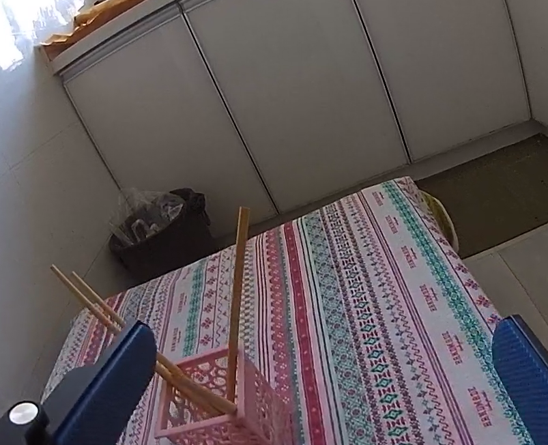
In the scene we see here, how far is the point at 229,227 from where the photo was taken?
48.82 inches

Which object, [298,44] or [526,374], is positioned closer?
[526,374]

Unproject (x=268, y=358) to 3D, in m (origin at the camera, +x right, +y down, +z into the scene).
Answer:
(-0.008, 0.146, 0.438)

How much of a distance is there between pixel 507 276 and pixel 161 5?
1.008 m

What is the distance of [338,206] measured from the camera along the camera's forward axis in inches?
24.37

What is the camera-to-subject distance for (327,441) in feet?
1.055

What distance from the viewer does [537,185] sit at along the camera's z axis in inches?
36.14

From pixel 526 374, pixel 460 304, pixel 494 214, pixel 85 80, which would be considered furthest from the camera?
pixel 85 80

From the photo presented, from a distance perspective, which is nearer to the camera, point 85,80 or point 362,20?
point 362,20

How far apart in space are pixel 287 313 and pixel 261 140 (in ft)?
2.298

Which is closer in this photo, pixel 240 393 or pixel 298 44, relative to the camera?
pixel 240 393

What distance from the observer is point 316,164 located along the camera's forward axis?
1137 millimetres

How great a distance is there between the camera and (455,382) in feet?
1.020

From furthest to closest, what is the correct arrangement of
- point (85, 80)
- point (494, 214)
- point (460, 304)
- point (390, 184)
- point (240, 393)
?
1. point (85, 80)
2. point (494, 214)
3. point (390, 184)
4. point (460, 304)
5. point (240, 393)

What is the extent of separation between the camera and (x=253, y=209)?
1209 mm

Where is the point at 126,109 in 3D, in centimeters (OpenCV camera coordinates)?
(-40.5, -29.9, 106.5)

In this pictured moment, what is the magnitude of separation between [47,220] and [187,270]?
42.5 centimetres

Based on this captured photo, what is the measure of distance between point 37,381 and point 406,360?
0.653m

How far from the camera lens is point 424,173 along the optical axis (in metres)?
1.150

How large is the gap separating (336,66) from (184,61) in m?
0.385

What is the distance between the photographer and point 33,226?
31.32 inches

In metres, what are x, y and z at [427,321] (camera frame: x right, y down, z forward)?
(0.147, 0.097, 0.382)

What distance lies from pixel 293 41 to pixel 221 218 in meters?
0.540
